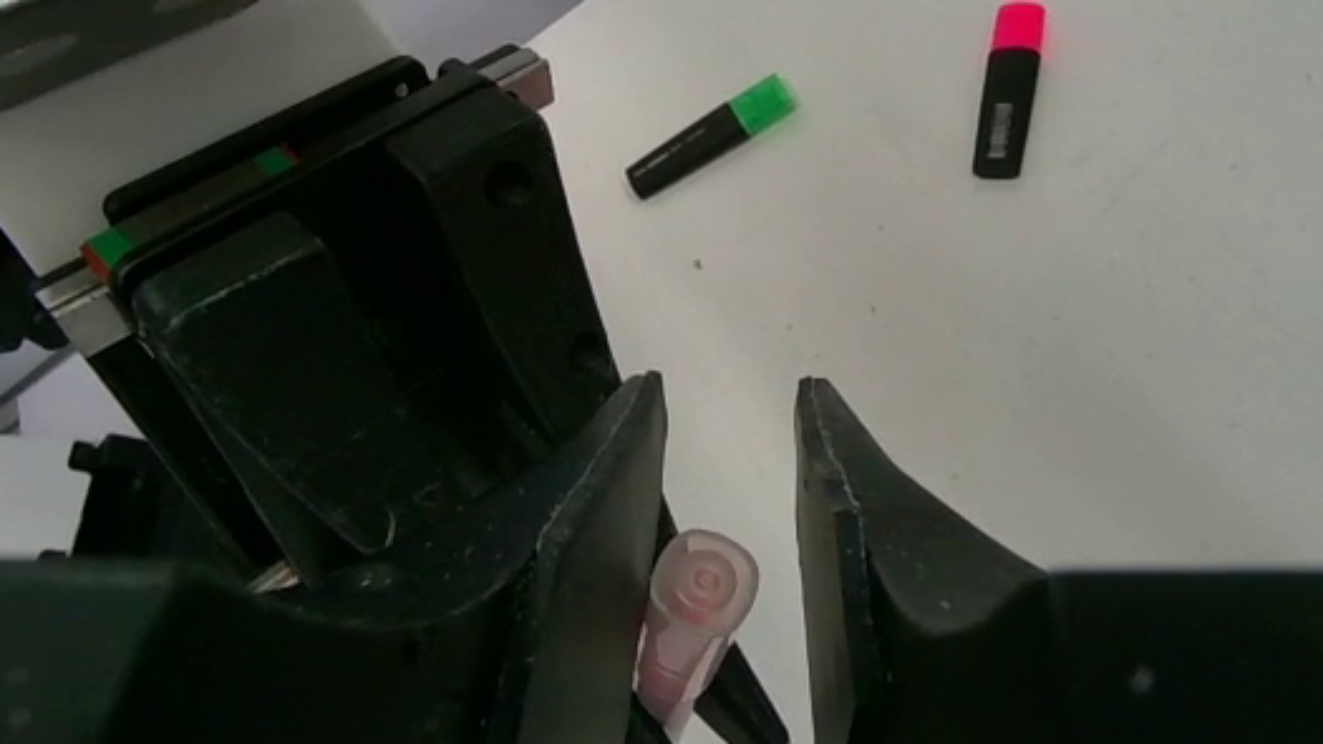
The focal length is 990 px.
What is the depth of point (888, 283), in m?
0.493
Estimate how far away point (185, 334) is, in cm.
12.0
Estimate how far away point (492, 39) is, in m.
0.721
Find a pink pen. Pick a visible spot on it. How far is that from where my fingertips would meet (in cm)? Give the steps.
Where the fingertips would meet: at (727, 402), depth ≈ 14.9 cm
Pink pen: at (704, 581), depth ≈ 16.5 cm
Forward = object depth − fingertip depth = 16.5 − 14.9 = 1.6 cm
Right of the fingertips ≈ -0.5 cm
Down from the fingertips ≈ 3.2 cm
Straight-line distance = √(forward² + right² + down²) = √(1.6² + (-0.5)² + 3.2²) = 3.6 cm
